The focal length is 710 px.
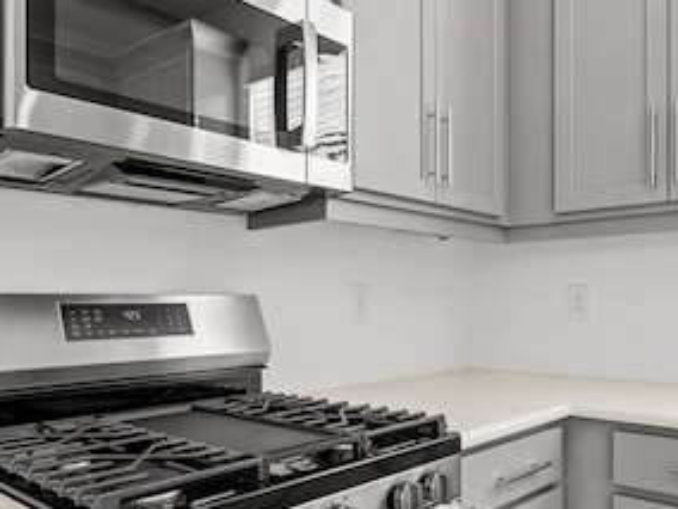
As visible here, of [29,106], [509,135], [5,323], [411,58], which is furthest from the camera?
[509,135]

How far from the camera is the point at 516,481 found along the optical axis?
1.68m

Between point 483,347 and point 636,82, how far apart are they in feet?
3.54

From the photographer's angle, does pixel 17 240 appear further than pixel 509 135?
No

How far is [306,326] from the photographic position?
2.04m

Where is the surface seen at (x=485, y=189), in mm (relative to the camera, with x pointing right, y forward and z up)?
(454, 2279, 194)

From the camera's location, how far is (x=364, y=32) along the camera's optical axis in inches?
72.1

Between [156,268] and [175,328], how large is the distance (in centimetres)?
16

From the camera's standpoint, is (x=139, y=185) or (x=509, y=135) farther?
(x=509, y=135)

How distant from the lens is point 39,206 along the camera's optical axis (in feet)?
4.85

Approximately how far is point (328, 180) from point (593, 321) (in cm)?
133

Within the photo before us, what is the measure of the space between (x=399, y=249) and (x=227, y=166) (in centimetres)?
113

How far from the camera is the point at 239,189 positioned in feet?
5.17

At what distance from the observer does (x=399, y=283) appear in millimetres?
2406

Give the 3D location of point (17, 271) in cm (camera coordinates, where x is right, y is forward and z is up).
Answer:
(-67, 143, -4)

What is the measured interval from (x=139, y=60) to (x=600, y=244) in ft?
5.83

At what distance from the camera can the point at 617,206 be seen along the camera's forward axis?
217 centimetres

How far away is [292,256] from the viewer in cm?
202

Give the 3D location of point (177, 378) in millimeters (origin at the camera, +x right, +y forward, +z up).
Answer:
(-376, 1603, -290)

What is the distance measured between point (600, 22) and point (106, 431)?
1.87 m

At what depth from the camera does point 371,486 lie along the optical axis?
1.20 m

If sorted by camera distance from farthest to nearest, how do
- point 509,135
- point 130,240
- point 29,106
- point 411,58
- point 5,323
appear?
point 509,135 > point 411,58 > point 130,240 > point 5,323 > point 29,106
